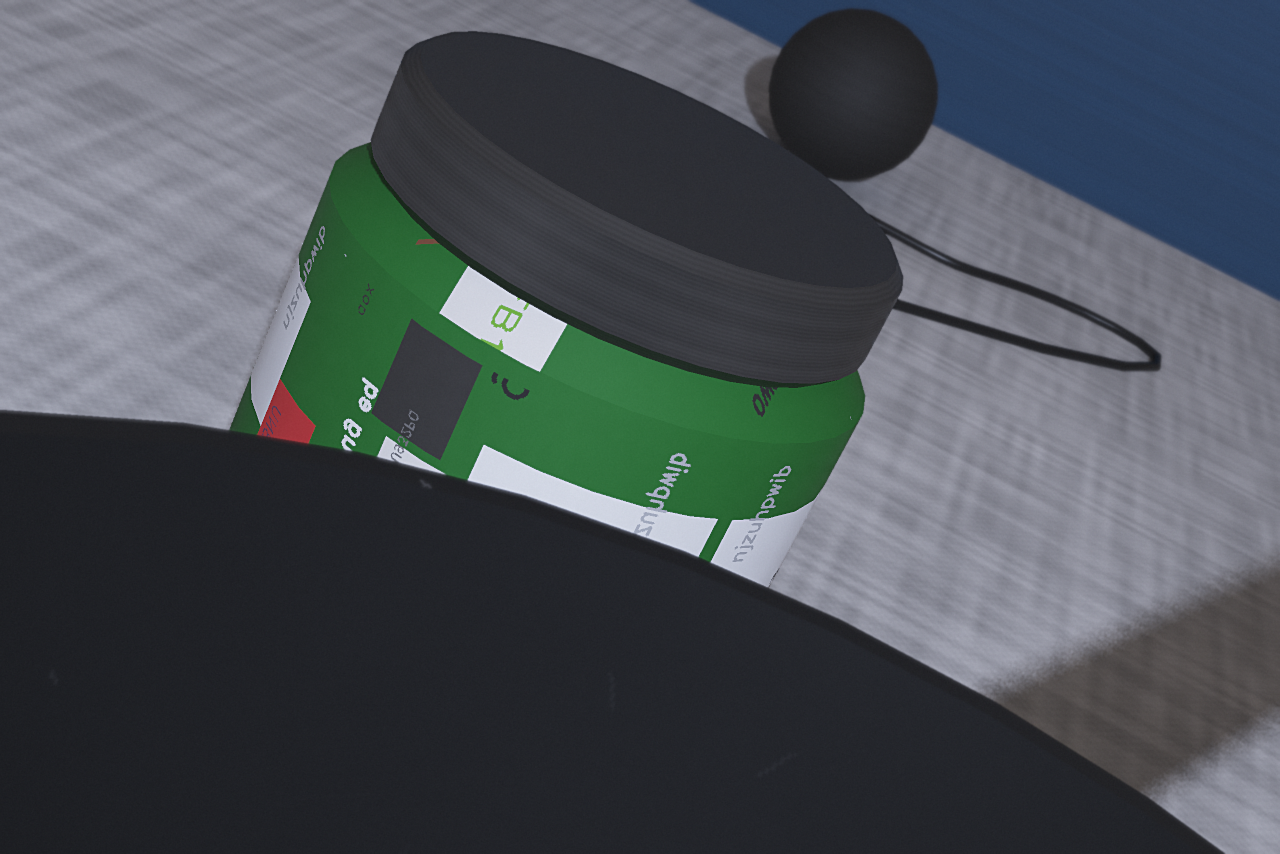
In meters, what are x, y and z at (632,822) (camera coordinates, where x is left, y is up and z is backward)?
(0.001, -0.035, -0.180)

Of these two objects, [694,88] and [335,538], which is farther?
[694,88]

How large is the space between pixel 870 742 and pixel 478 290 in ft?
0.307

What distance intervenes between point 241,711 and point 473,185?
93mm

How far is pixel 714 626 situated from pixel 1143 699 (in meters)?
0.277

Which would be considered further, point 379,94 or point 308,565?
point 379,94

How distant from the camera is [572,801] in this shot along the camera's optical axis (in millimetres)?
179

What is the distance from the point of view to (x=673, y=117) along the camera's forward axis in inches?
11.39

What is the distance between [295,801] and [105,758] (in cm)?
1.8

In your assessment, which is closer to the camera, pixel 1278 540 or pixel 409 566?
pixel 409 566

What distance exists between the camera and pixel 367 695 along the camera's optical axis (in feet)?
0.563

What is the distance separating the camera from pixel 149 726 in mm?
166

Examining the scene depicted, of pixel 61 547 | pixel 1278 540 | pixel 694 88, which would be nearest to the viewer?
pixel 61 547

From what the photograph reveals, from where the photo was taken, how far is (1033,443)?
21.26 inches

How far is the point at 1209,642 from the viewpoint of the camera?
0.470m

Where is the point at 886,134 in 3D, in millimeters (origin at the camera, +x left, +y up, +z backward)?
(-80, 95, -660)

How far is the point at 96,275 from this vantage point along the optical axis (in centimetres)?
39.1

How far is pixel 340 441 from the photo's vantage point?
25.6 cm

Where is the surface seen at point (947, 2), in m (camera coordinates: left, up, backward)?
(-0.157, 0.216, -1.032)

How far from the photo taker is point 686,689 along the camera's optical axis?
174mm

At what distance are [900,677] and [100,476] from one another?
68 millimetres

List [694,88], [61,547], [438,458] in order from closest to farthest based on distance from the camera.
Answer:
[61,547] < [438,458] < [694,88]

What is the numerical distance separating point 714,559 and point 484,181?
58mm
